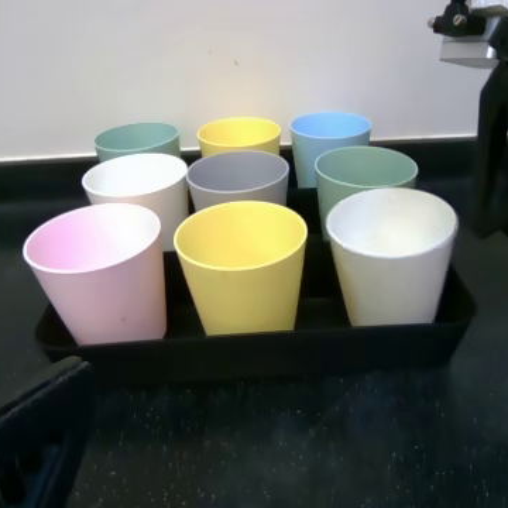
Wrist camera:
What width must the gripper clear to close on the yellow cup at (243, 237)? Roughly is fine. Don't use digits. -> seven centimetres
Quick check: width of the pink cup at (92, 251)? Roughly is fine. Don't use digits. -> seven centimetres
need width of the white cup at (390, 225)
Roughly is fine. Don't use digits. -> six centimetres
